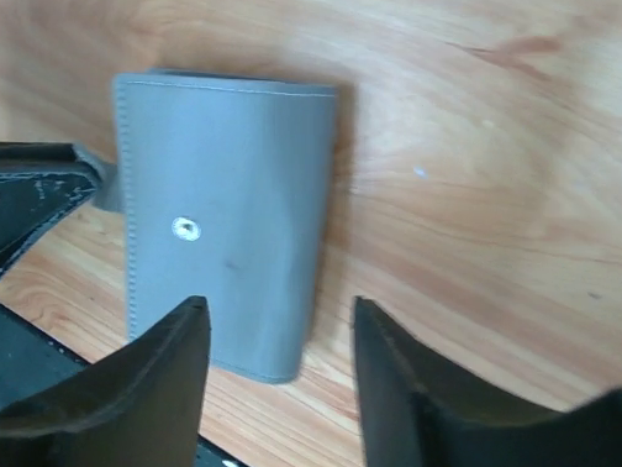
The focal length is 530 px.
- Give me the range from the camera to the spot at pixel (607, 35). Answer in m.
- Somewhere near 0.144 m.
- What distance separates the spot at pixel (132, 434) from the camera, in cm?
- Around 7.3 cm.
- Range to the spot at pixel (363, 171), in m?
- Roughly 0.181 m from the viewpoint.
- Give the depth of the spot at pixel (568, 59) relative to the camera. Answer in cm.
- Close to 14.9 cm.
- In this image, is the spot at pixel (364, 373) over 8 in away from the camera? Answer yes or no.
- no
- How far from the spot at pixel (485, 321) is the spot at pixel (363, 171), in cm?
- 6.5 cm
